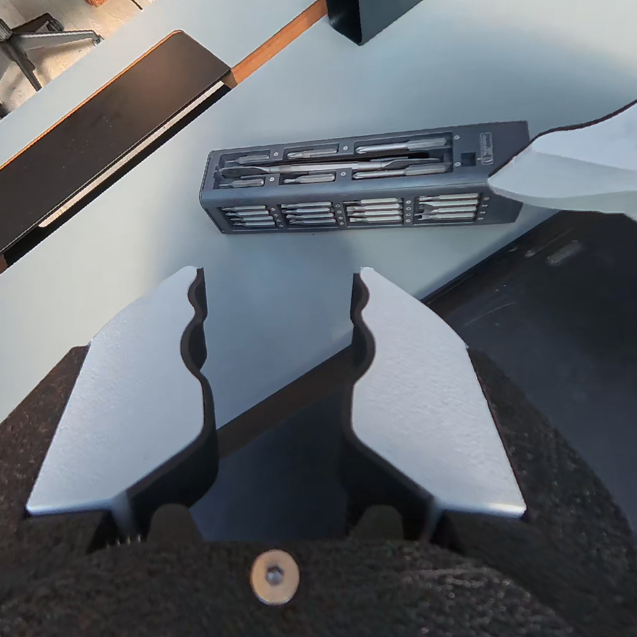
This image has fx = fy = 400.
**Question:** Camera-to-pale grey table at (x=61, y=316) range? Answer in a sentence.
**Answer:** Measured from the camera, the pale grey table at (x=61, y=316) is 10.2in away.

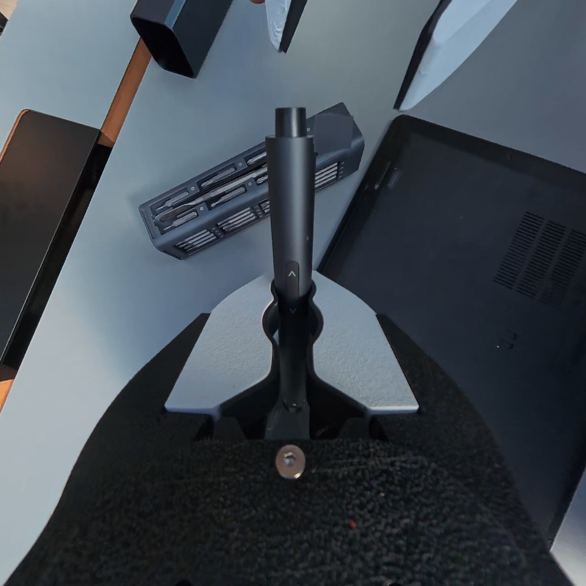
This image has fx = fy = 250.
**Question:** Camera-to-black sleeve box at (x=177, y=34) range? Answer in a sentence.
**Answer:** Measured from the camera, the black sleeve box at (x=177, y=34) is 7.8in away.

